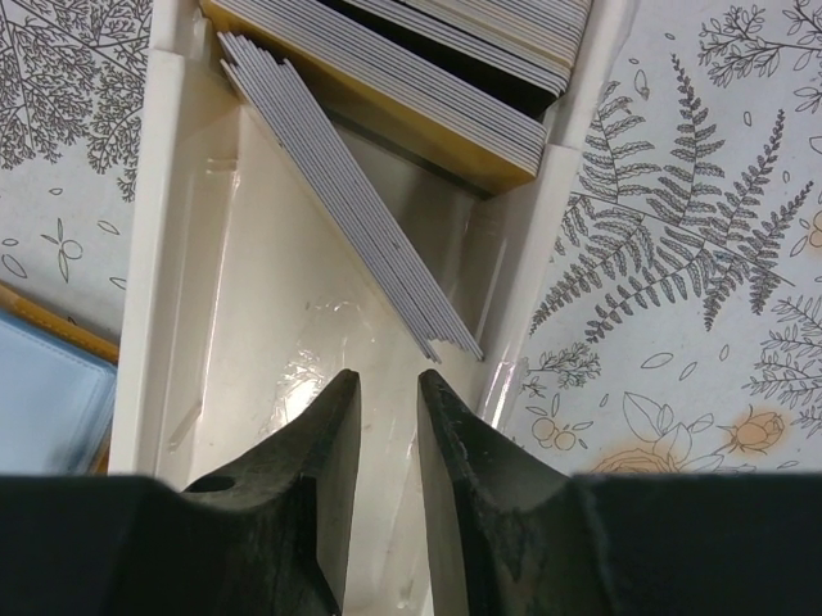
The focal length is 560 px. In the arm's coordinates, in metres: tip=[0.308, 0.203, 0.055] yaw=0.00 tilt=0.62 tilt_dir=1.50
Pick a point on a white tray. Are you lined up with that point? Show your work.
White tray: pixel (258, 311)
Spot straight below the gripper: (382, 333)
Error right in the picture ~ -0.043 m
Error up in the picture ~ 0.009 m
Picture right, in the arm's axes = (cos(yaw), sin(yaw)) = (cos(0.00), sin(0.00)) = (1.000, 0.000)
Picture up, in the arm's axes = (-sin(yaw), cos(yaw)) = (0.000, 1.000)
Move = error right * picture right + error up * picture up = -0.043 * (1.000, 0.000) + 0.009 * (0.000, 1.000) = (-0.043, 0.009) m
Goal = tip + move = (0.308, 0.203) + (-0.043, 0.009) = (0.265, 0.212) m
Distance to move = sqrt((-0.043)**2 + 0.009**2) = 0.044 m
Lined up (within 0.02 m)? 0.044 >= 0.02, so no
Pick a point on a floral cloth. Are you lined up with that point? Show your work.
Floral cloth: pixel (727, 352)
Spot straight below the gripper: (382, 333)
Error right in the picture ~ 0.131 m
Error up in the picture ~ -0.013 m
Picture right, in the arm's axes = (cos(yaw), sin(yaw)) = (cos(0.00), sin(0.00)) = (1.000, 0.000)
Picture up, in the arm's axes = (-sin(yaw), cos(yaw)) = (0.000, 1.000)
Move = error right * picture right + error up * picture up = 0.131 * (1.000, 0.000) + (-0.013) * (0.000, 1.000) = (0.131, -0.013) m
Goal = tip + move = (0.308, 0.203) + (0.131, -0.013) = (0.439, 0.190) m
Distance to move = sqrt(0.131**2 + (-0.013)**2) = 0.132 m
Lined up (within 0.02 m)? 0.132 >= 0.02, so no
